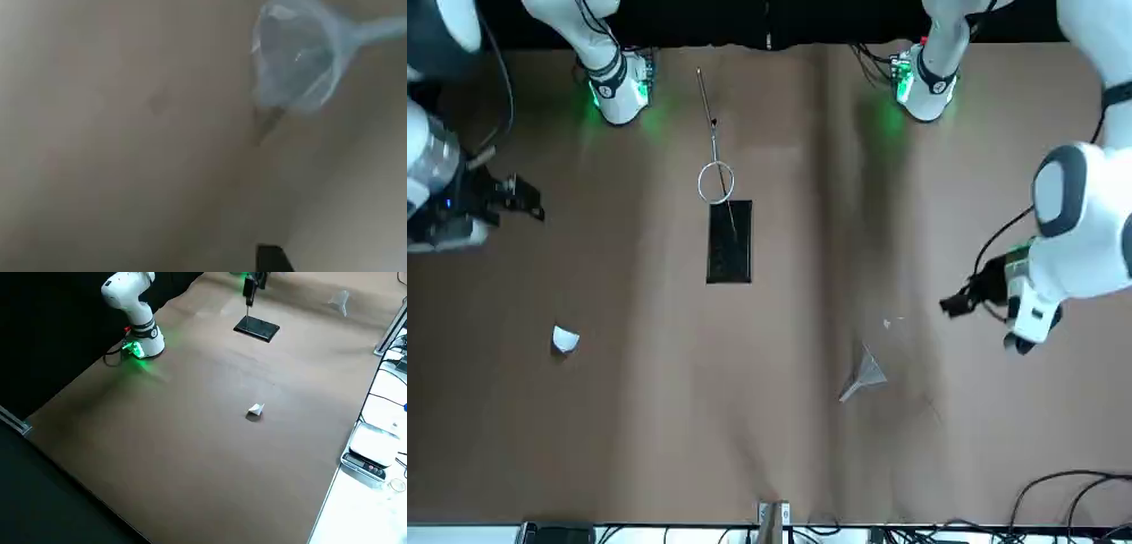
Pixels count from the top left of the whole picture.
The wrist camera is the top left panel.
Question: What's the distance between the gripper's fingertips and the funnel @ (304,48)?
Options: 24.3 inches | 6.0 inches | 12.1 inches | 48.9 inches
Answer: 12.1 inches

